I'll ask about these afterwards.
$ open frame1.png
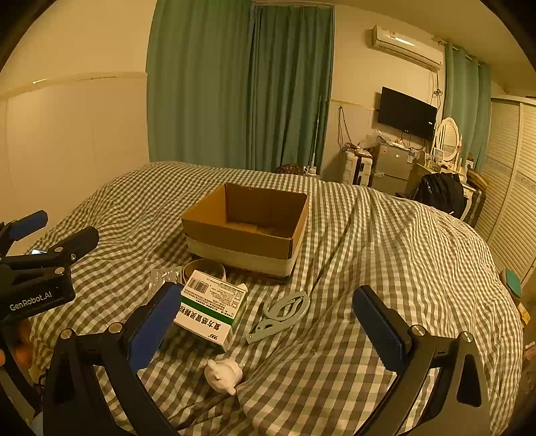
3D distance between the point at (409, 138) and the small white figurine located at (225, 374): 257.9 cm
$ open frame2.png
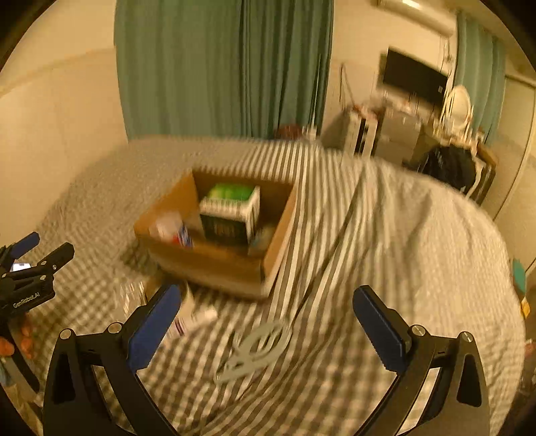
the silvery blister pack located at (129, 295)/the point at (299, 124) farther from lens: the point at (299, 124)
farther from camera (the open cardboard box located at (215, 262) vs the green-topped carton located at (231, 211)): the green-topped carton
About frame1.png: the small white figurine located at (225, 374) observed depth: 19.7 cm
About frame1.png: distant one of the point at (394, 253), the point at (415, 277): the point at (394, 253)
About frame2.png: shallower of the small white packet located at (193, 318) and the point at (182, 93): the small white packet located at (193, 318)
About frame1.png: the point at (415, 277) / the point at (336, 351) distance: 18.4 cm
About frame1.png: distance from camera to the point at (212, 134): 153.3 cm
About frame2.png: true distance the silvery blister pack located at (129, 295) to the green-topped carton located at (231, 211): 23.2 cm
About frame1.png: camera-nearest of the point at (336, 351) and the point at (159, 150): the point at (336, 351)
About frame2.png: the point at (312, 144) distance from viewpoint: 158.4 cm
